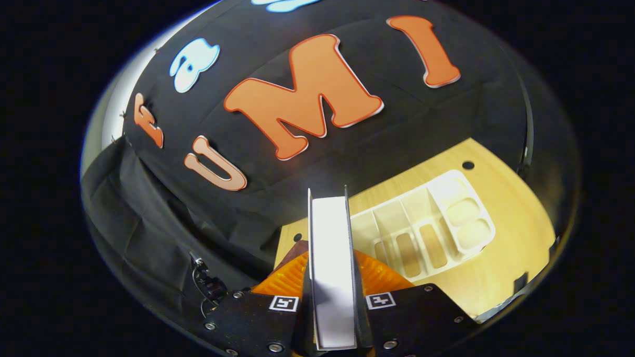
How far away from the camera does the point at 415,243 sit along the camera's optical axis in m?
0.431

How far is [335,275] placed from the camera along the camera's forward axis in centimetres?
10.5

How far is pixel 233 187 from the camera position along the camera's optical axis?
636 millimetres

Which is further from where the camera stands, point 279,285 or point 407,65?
point 407,65

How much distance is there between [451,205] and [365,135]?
333 millimetres

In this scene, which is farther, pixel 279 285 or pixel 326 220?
pixel 326 220

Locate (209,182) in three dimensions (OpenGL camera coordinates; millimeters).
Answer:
(-455, -14, -602)

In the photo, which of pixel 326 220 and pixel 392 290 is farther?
pixel 326 220

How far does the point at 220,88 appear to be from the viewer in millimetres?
346

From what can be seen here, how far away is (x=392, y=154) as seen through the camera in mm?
543

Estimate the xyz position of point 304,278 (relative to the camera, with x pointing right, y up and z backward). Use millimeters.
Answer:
(-10, -77, -95)

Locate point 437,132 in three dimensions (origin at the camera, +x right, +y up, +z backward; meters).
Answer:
(0.431, 0.194, -0.473)

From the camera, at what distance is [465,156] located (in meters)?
0.495

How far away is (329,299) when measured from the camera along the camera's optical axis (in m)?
0.091

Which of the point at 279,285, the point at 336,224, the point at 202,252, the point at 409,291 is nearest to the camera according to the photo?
the point at 409,291

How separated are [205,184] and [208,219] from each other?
0.839 feet

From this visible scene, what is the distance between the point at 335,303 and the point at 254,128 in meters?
0.489

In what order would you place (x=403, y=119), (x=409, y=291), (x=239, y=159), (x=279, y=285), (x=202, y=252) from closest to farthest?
1. (x=409, y=291)
2. (x=279, y=285)
3. (x=403, y=119)
4. (x=239, y=159)
5. (x=202, y=252)

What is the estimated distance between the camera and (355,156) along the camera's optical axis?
0.536 m

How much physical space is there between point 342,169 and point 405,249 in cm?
37.6

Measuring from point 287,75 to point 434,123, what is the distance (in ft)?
1.597

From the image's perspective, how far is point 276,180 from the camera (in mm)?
601

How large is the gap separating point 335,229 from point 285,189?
0.533 meters
